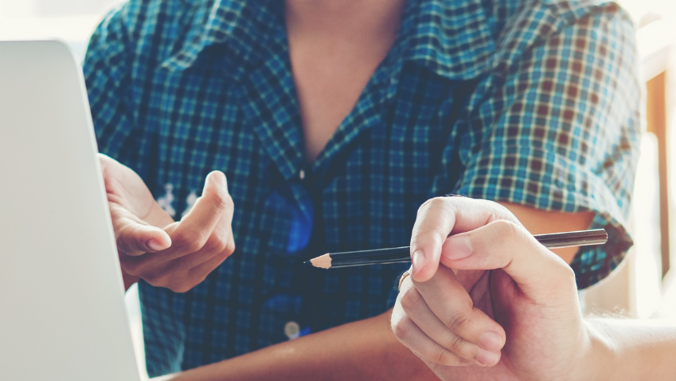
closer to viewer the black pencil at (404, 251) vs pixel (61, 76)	Pixel (61, 76)
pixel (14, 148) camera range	37 centimetres
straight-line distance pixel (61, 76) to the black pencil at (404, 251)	21 centimetres
